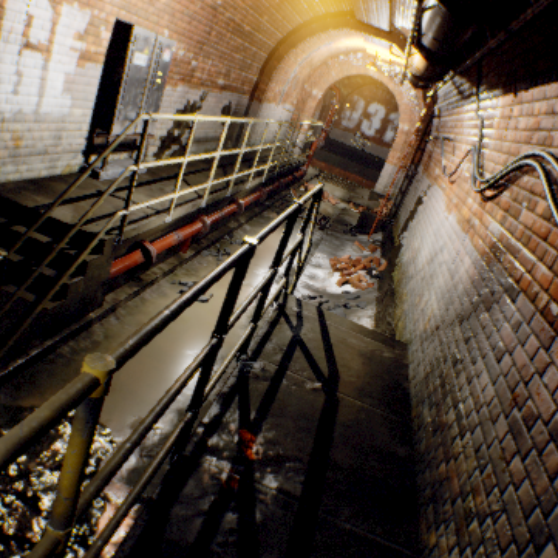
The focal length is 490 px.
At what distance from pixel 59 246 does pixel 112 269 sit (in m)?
1.38

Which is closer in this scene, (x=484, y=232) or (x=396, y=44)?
(x=484, y=232)

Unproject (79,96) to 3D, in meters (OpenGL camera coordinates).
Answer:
(-2.36, 2.15, -6.02)

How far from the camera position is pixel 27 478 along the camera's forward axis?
3.20 metres

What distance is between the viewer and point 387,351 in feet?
15.7

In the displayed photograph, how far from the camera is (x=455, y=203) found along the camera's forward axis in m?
5.54

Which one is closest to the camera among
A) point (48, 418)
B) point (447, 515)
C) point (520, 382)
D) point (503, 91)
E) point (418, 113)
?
point (48, 418)

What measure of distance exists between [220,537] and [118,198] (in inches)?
190

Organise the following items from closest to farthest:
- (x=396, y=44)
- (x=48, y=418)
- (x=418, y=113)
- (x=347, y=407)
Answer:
(x=48, y=418)
(x=347, y=407)
(x=396, y=44)
(x=418, y=113)

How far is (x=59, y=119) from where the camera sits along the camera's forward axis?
19.2 feet

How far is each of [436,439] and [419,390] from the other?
872 millimetres

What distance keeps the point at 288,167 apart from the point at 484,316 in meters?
11.2

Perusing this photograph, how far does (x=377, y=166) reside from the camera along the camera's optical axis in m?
32.2

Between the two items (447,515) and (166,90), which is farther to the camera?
(166,90)

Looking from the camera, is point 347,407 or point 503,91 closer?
point 347,407

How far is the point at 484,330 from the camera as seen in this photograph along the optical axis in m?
2.99

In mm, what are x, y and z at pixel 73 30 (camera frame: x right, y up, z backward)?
(-2185, 2638, -5427)

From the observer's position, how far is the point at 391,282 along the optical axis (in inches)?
317

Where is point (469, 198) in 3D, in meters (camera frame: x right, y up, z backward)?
(1.88, 0.78, -4.88)

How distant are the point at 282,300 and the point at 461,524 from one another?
3059 millimetres

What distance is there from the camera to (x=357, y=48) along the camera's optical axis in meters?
16.7

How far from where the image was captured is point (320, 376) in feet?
12.8

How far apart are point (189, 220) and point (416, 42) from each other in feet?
15.0
